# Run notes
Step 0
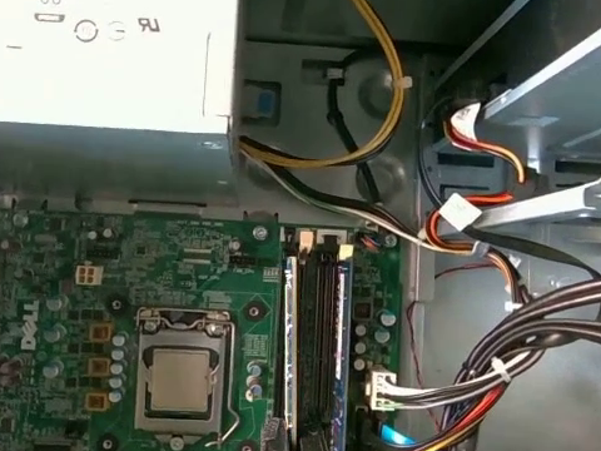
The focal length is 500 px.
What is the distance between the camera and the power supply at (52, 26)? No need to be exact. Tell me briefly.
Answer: Looks like 133mm.
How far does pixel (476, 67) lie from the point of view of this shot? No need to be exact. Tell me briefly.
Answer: Looks like 246mm.
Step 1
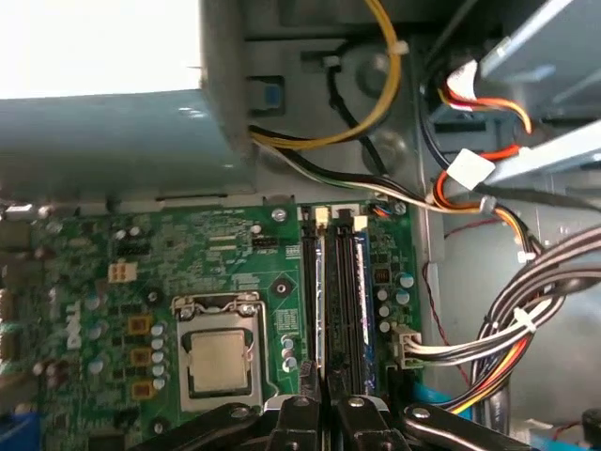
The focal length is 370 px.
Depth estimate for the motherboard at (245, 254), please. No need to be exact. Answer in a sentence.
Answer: It's roughly 221mm from the lens.
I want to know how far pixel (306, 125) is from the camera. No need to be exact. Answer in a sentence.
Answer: Pixel (306, 125) sits about 238mm away.
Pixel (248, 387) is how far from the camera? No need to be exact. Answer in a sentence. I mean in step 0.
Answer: The depth is 266mm.
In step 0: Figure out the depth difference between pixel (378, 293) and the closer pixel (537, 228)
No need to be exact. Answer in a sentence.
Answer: I'd say 37mm.
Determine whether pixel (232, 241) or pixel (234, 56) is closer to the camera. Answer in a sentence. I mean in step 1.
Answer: Pixel (234, 56) is in front.
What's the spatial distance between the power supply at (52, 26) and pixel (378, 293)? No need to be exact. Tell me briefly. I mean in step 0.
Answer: ~207mm
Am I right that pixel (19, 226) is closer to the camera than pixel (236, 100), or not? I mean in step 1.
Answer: nope
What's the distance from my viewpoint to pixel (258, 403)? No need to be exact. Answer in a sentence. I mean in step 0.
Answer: That's 266mm.
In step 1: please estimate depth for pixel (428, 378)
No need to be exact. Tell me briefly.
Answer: 229mm or so.
